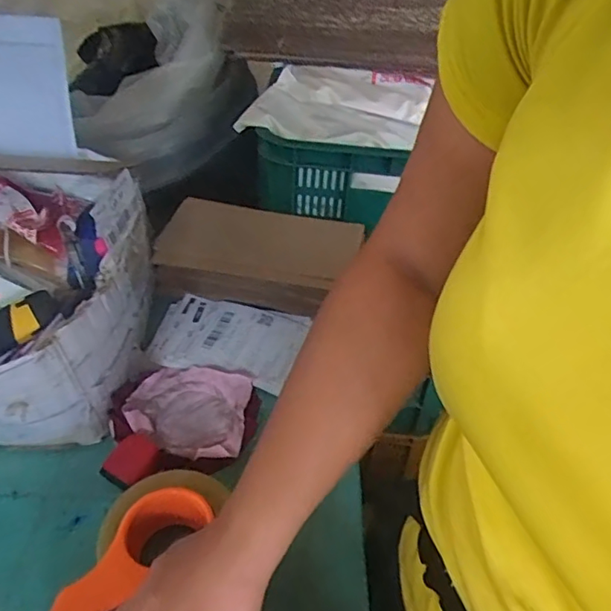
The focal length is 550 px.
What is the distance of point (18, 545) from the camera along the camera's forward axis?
0.510 meters

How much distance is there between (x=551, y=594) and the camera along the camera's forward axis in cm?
22.4

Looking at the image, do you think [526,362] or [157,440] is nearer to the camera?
[526,362]

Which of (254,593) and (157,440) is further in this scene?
(157,440)

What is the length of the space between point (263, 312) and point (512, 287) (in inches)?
20.80

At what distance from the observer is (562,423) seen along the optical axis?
17.6cm

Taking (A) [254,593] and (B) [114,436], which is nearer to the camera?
(A) [254,593]

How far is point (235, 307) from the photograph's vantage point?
71.0cm

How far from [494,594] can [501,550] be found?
0.023 m

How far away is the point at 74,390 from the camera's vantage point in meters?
0.531

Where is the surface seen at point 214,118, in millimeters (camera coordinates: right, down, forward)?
(-158, -324, 942)

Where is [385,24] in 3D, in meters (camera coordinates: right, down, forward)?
(0.122, -0.426, 0.824)

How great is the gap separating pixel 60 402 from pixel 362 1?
683mm

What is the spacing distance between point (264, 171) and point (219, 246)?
0.433 feet

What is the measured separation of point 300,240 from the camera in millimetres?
725

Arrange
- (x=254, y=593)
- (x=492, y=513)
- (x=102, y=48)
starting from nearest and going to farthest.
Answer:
(x=492, y=513) < (x=254, y=593) < (x=102, y=48)

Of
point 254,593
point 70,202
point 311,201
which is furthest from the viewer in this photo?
point 311,201

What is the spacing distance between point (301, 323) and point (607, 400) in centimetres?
54.3

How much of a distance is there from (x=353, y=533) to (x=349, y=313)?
0.247 metres

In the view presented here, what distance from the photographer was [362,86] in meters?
0.821

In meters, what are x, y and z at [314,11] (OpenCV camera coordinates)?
(0.013, -0.435, 0.802)

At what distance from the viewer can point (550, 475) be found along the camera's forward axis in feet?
0.590

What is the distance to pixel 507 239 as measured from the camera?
19.5cm
